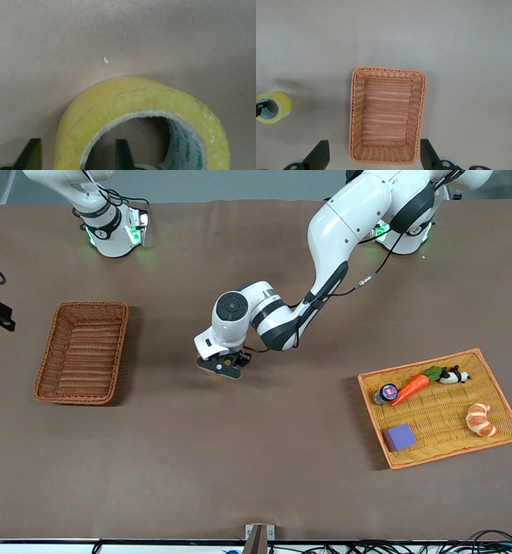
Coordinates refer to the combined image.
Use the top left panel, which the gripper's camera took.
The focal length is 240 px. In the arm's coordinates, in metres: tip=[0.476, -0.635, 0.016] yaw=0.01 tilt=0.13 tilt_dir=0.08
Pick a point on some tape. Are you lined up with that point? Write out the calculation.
Tape: at (141, 107)
Where the gripper would land: (77, 161)
Error right in the picture ≈ 0.036 m
Error up in the picture ≈ 0.041 m
Picture right, in the arm's axes = (cos(yaw), sin(yaw)) = (cos(0.01), sin(0.01)) = (1.000, 0.010)
Picture up, in the arm's axes = (-sin(yaw), cos(yaw)) = (-0.010, 1.000)
Move = error right × picture right + error up × picture up = 0.036 × (1.000, 0.010) + 0.041 × (-0.010, 1.000) = (0.036, 0.041) m
Target = tip + move = (0.476, -0.635) + (0.036, 0.041) = (0.512, -0.594) m
Distance to move = √(0.036² + 0.041²) = 0.055 m
Lined up (within 0.02 m)? 0.055 ≥ 0.02, so no
